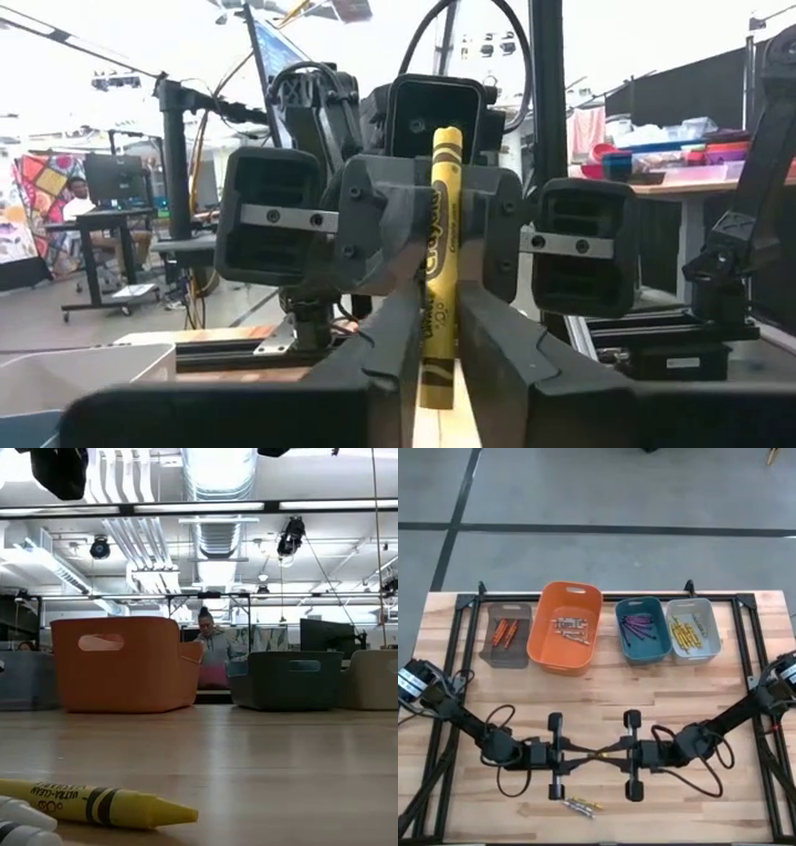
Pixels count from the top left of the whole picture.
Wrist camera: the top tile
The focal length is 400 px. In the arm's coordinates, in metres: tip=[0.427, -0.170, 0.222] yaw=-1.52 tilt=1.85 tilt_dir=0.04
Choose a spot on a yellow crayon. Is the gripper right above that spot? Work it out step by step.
Yellow crayon: pixel (438, 267)
Where the gripper would land: (438, 298)
Offset right in the image: about 0.000 m
Offset up in the image: about -0.009 m (as if seen from straight overhead; perspective puts the point's pixel above the landing spot)
Image right, in the arm's axes = (cos(yaw), sin(yaw)) = (cos(-1.52), sin(-1.52)) = (0.051, -0.999)
Image up, in the arm's axes = (-sin(yaw), cos(yaw)) = (0.999, 0.051)
Move = offset right * image right + offset up * image up = 0.000 * (0.051, -0.999) + (-0.009) * (0.999, 0.051) = (-0.009, 0.000) m
Target = tip + move = (0.427, -0.170) + (-0.009, 0.000) = (0.418, -0.170) m
Distance to move = sqrt((-0.009)^2 + 0.000^2) = 0.009 m
Lined up (within 0.02 m)? 0.009 < 0.02, so yes
